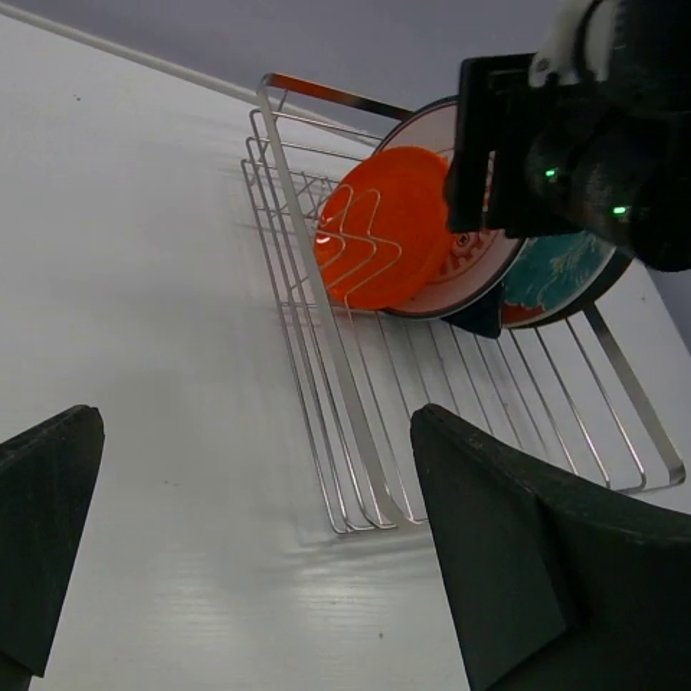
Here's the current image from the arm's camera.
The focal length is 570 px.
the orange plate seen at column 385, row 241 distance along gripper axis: 31 centimetres
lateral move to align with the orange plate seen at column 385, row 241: Right 10 centimetres
